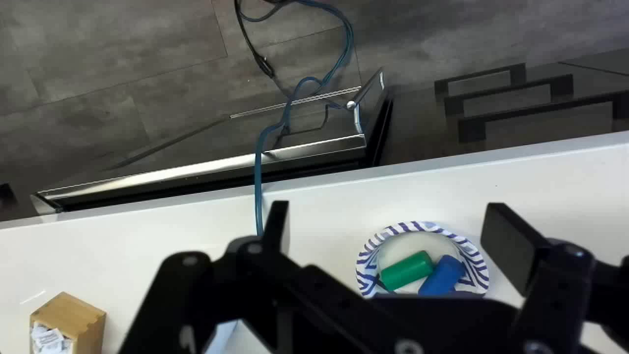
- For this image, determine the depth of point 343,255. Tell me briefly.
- The depth is 0.48 m.
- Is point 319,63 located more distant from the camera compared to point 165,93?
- No.
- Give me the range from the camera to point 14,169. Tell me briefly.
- It's roughly 1.77 m from the lens.
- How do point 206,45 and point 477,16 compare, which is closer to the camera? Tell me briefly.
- Point 477,16 is in front.
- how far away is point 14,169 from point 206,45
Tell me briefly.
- The distance is about 1.25 m.
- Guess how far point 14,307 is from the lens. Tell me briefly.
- 0.69 m.
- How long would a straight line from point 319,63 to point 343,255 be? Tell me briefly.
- About 0.91 m, straight-line.
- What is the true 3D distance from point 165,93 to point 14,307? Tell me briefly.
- About 0.94 m, straight-line.
